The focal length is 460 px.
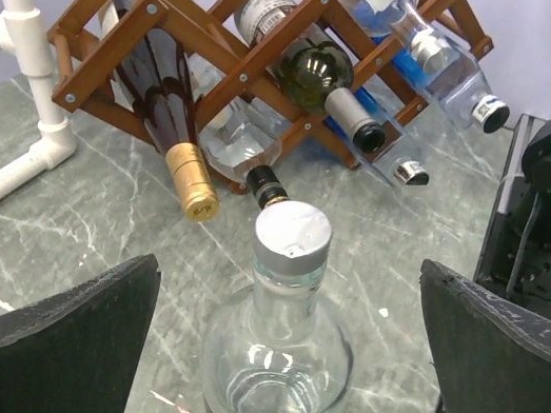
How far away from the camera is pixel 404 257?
495 millimetres

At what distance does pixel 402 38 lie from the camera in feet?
1.463

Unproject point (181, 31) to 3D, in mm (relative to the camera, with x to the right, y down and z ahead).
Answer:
(-81, -152, 404)

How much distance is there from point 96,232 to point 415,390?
0.357m

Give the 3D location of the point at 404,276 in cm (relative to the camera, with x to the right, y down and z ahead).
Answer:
(13.8, 7.5, 47.6)

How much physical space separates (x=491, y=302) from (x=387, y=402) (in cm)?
31.7

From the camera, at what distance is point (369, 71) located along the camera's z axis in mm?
494

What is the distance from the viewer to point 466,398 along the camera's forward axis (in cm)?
10.2

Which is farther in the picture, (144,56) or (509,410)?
(144,56)

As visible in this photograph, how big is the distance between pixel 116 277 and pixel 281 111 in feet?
1.299

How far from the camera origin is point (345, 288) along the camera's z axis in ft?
1.514

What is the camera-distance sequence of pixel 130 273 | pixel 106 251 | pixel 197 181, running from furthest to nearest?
pixel 106 251, pixel 197 181, pixel 130 273

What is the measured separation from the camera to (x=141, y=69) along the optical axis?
1.398 ft

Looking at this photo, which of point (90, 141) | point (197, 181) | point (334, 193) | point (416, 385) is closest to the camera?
point (197, 181)

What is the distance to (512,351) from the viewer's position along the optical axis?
79 mm

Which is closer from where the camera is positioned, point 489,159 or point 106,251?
point 106,251

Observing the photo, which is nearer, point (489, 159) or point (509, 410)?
point (509, 410)

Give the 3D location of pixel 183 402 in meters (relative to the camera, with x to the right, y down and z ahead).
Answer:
(-0.074, 0.160, 0.371)

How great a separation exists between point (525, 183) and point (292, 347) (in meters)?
0.491

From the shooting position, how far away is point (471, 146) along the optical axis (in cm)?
65.6

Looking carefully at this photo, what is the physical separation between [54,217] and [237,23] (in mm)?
305

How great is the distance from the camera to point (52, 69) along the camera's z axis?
1.648 feet

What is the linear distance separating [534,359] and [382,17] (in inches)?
18.62
